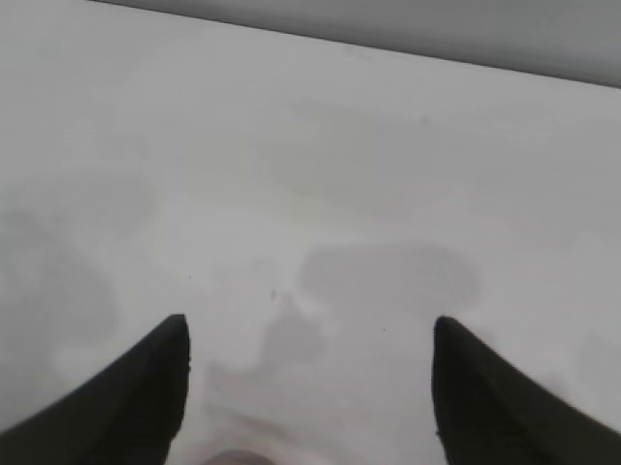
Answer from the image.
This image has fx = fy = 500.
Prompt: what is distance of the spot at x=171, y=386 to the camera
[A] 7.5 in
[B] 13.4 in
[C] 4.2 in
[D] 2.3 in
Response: [C] 4.2 in

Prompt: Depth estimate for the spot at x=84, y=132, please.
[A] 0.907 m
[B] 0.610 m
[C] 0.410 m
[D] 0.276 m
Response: [D] 0.276 m

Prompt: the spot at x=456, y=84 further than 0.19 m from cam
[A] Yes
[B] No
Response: [A] Yes

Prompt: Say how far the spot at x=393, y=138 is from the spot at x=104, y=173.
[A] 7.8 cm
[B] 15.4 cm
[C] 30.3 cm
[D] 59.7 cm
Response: [B] 15.4 cm

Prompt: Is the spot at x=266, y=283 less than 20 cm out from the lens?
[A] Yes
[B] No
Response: [B] No

